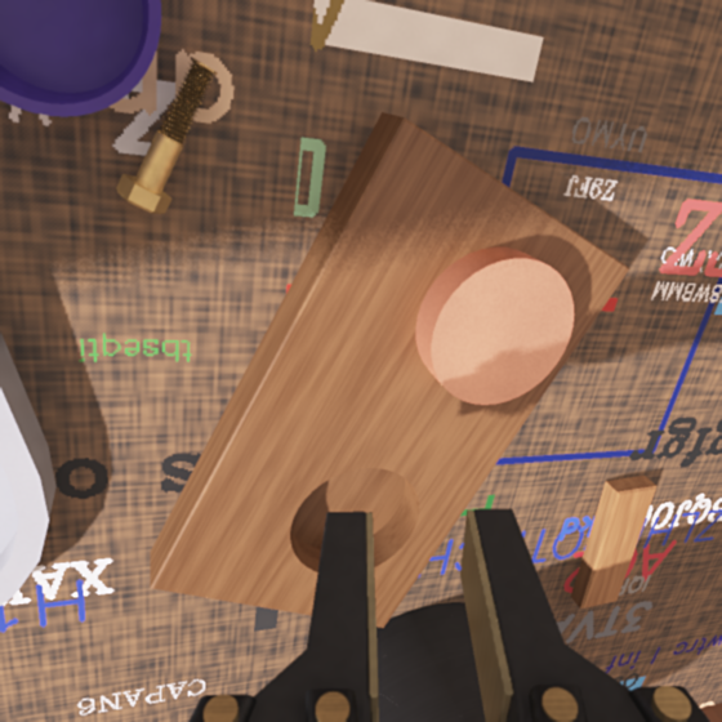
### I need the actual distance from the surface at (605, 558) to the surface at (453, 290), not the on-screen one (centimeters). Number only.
14.8

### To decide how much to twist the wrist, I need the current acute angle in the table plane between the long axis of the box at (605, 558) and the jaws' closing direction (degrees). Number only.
84

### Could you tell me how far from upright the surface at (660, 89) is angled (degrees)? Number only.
90

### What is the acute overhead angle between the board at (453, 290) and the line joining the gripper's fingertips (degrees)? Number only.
58

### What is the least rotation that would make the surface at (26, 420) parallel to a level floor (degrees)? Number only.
90

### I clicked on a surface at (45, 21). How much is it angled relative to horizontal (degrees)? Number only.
0

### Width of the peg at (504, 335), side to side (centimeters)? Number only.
3.9

